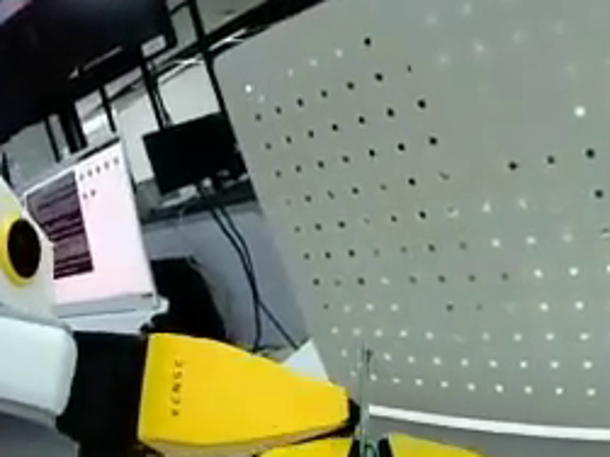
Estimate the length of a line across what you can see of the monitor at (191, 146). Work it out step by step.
Physical size: about 34.9 cm
Edge pixels: (185, 123), (201, 182)
Size in the image = sqrt((201 - 185)^2 + (182 - 123)^2) = 61 px
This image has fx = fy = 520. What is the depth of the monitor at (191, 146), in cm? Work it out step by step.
Depth = focal length * physical size / size in the image = 520 * 34.9 / 61 = 297.5 cm
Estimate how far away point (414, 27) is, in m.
0.320
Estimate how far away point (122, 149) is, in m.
0.647
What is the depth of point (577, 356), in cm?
33.4
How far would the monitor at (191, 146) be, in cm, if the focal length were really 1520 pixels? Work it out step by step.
Depth = focal length * physical size / size in the image = 1520 * 34.9 / 61 = 869.6 cm
